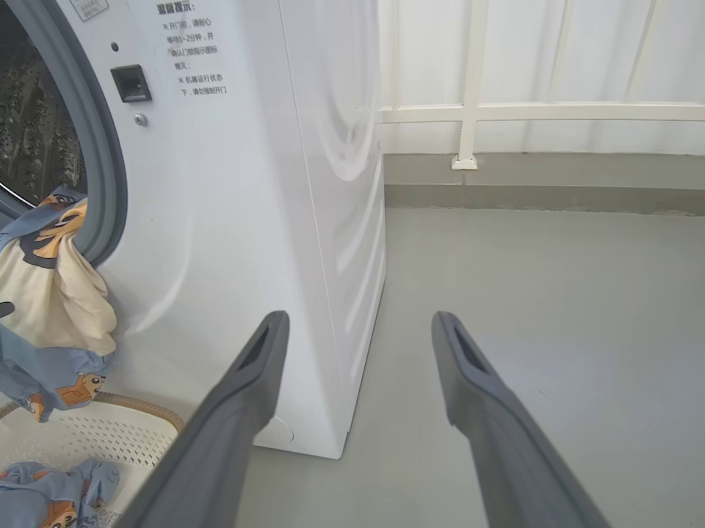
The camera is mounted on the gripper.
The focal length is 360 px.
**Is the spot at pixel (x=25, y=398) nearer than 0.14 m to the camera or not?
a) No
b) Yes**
a)

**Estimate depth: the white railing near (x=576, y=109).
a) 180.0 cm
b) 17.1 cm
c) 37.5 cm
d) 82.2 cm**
d)

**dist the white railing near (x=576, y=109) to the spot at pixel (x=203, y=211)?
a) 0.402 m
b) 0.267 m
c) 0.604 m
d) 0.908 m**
d)

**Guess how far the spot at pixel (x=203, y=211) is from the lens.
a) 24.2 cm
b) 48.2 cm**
a)

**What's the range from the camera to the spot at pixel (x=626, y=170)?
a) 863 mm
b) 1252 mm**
a)

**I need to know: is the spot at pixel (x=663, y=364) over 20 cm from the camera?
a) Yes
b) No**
a)

